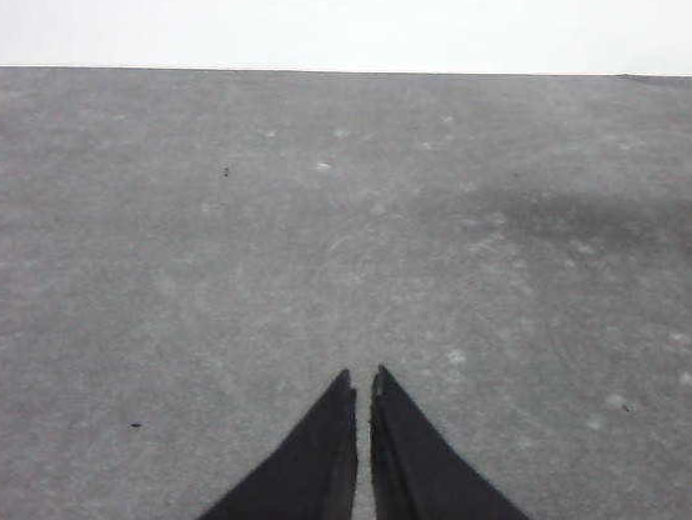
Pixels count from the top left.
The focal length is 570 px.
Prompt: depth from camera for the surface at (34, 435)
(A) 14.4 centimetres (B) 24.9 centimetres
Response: B

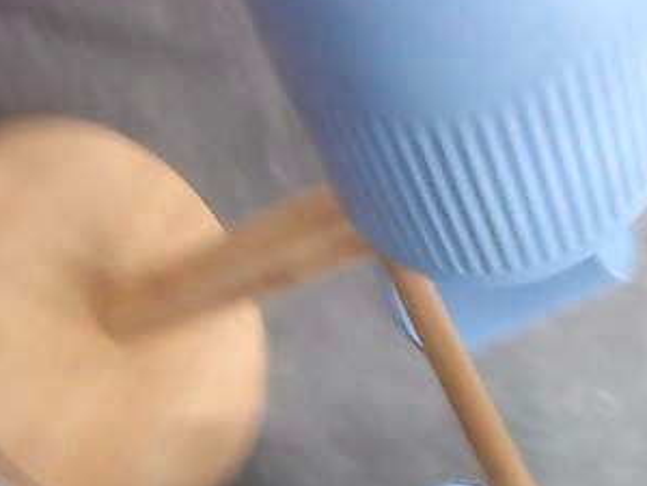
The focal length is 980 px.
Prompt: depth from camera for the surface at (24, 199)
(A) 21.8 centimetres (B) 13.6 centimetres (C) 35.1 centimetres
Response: C

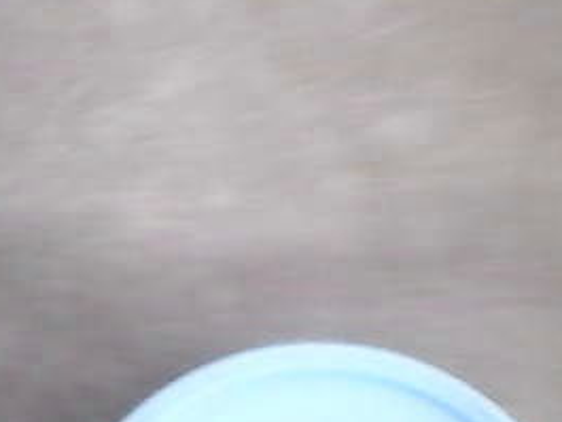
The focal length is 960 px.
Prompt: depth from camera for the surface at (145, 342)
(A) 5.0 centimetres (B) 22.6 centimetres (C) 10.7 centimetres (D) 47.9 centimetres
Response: B

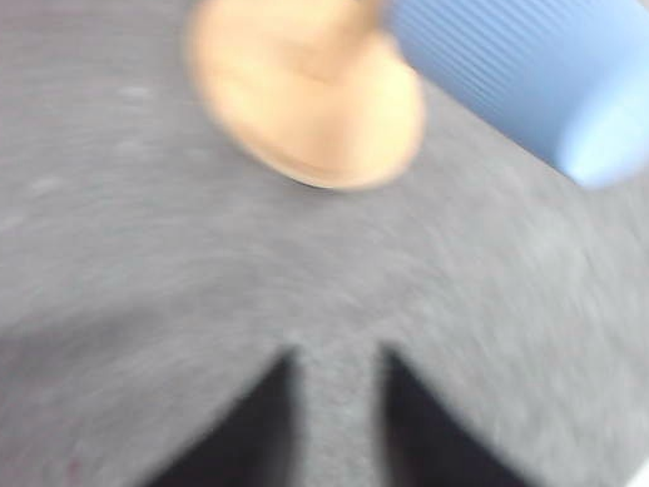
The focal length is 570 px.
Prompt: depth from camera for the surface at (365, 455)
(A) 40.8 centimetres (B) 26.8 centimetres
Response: B

